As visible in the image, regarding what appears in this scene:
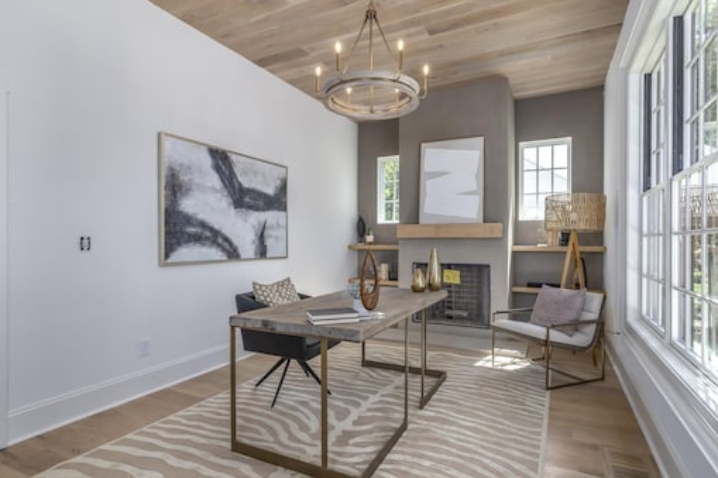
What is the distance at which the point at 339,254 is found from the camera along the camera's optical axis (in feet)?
17.1

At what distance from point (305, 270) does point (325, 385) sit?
9.40 ft

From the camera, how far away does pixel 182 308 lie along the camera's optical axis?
3159mm

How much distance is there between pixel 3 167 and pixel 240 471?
1.99 meters

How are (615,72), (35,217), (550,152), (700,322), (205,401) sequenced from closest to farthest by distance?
(700,322), (35,217), (205,401), (615,72), (550,152)

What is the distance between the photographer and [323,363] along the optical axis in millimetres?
1788

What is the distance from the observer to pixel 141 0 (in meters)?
2.90

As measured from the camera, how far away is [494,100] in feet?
14.0

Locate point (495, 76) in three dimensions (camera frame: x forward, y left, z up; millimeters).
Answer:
(4174, -1422, 1675)

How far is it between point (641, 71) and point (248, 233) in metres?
3.37

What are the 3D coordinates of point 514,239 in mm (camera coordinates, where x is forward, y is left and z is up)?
(4751, -1867, -8)

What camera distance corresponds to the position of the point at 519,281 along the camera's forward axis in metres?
4.69

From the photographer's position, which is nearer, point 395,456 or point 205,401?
point 395,456

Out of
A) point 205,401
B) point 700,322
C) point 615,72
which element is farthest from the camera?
point 615,72

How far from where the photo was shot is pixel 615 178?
327 centimetres

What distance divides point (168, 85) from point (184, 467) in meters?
2.62

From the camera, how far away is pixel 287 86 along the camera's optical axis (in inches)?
172

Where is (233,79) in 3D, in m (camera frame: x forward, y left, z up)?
(3.67, 1.13, 1.43)

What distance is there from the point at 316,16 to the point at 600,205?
2.93 meters

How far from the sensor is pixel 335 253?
16.8 feet

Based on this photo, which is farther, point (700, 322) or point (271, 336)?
point (271, 336)

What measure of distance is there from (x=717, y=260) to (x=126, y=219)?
328 centimetres
